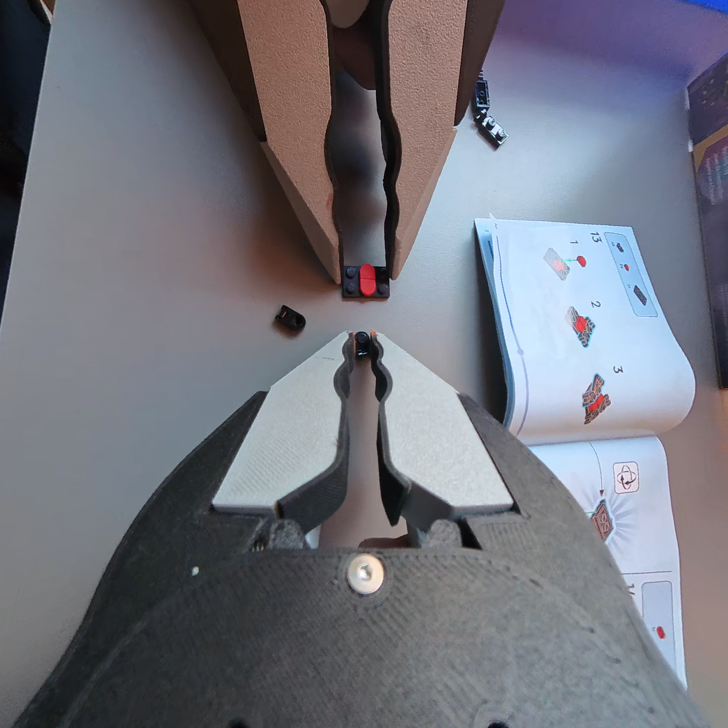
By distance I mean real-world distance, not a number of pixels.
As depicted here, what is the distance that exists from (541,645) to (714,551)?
234mm

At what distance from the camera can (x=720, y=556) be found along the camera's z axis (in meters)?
0.177

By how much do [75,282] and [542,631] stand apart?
19.9cm

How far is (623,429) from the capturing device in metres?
0.163

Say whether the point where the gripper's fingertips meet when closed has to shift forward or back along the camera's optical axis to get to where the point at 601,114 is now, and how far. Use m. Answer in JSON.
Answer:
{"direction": "forward", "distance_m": 0.040}

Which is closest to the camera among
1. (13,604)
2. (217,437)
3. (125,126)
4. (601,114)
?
(217,437)

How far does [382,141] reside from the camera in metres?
0.156

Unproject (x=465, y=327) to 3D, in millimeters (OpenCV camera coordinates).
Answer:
(55, -20, 167)

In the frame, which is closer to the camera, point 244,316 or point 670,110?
point 244,316

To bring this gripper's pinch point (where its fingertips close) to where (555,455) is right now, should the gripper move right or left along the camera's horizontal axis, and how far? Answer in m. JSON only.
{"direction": "right", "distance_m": 0.102}

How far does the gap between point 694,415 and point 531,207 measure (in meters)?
0.159

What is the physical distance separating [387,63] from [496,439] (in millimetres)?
122

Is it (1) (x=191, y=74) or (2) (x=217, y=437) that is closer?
(2) (x=217, y=437)

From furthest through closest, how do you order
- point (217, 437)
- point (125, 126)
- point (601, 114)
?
1. point (601, 114)
2. point (125, 126)
3. point (217, 437)

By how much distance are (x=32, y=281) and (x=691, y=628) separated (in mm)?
382

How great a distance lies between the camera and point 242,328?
0.490 feet

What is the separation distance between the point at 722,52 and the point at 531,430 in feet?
1.002

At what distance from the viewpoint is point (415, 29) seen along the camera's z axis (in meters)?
0.095

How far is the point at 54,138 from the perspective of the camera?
144 mm

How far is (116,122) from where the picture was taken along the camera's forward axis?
0.148 meters

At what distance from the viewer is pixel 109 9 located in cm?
15.2

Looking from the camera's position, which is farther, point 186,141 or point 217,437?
point 186,141

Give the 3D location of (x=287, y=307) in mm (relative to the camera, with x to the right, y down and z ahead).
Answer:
(-37, -28, 149)

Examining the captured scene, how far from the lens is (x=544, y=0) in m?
0.193

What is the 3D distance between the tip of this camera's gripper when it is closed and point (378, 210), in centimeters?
7.0

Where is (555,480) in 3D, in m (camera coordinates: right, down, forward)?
(0.044, 0.027, 0.070)

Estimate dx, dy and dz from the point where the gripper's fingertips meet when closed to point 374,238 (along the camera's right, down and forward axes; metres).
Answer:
(0.006, -0.053, 0.011)
